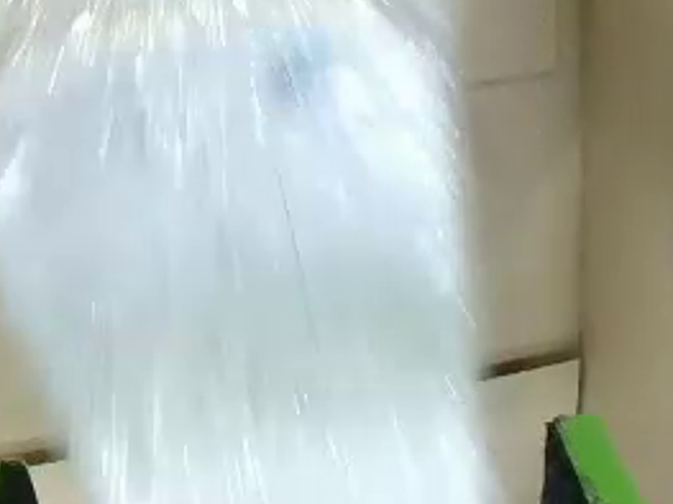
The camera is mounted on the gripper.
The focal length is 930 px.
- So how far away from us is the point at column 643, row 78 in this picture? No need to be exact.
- around 20 cm
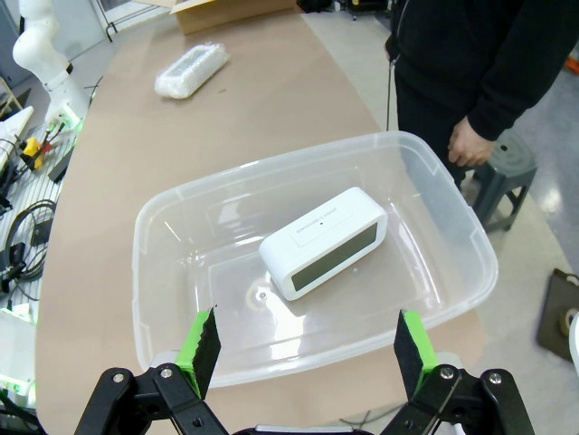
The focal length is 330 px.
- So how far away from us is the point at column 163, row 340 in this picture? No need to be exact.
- around 30 cm
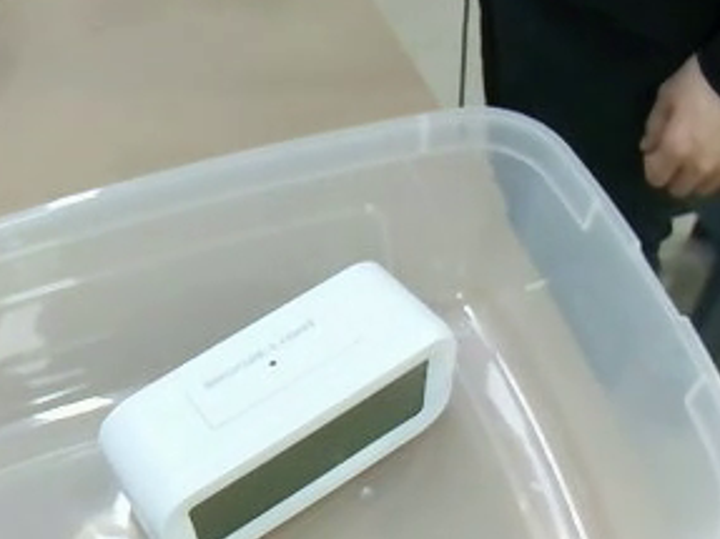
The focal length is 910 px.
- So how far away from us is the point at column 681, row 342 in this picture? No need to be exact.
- around 30 cm
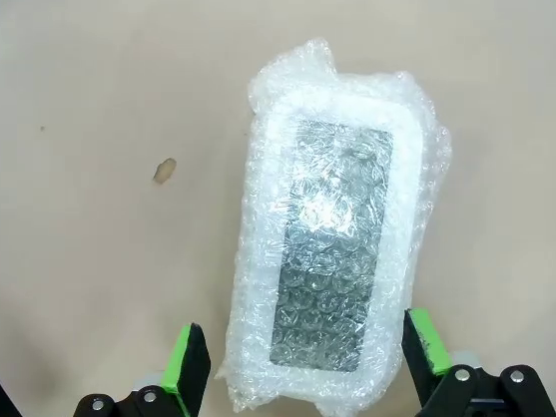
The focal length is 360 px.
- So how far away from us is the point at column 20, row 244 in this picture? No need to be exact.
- around 21 cm
